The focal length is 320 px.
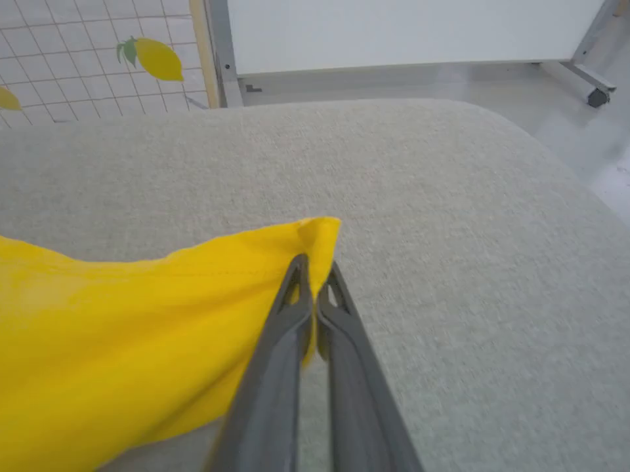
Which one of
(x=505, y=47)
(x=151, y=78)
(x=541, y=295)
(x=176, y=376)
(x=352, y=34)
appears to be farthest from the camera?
(x=505, y=47)

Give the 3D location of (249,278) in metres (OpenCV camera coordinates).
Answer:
(-0.030, 0.020, 0.150)

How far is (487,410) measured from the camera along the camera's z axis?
0.440 ft

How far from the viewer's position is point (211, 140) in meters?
0.235

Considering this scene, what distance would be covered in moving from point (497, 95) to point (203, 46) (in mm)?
899

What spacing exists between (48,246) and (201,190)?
0.085 m

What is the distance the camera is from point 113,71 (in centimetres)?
64.2

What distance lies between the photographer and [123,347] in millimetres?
131

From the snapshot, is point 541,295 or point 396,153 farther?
point 396,153

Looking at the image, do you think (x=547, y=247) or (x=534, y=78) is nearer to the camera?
(x=547, y=247)

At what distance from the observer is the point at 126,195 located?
0.190 m

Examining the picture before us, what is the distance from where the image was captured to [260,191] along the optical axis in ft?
0.657

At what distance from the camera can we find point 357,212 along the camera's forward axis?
0.643ft

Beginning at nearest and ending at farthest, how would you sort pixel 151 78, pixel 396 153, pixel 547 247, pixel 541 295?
pixel 541 295, pixel 547 247, pixel 396 153, pixel 151 78

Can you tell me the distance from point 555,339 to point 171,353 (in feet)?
0.591

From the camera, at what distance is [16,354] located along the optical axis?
12.4 centimetres

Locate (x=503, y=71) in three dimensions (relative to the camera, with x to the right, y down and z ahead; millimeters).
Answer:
(665, -579, 1140)

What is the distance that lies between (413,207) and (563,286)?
9.2 cm

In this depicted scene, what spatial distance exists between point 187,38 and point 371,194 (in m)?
0.632

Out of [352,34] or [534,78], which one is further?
[534,78]

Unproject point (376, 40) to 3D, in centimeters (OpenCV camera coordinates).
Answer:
(17.4, -55.0, 90.6)

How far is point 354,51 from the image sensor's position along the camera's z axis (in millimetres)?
914

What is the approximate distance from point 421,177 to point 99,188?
0.210m
